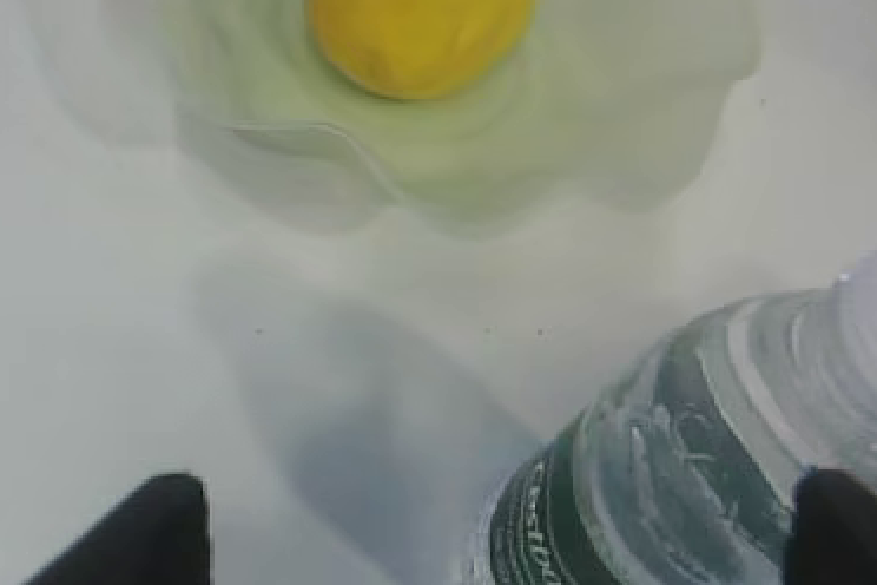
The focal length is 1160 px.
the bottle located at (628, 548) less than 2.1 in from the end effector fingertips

no

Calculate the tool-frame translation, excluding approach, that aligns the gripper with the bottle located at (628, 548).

1.1 in right, then 2.7 in down

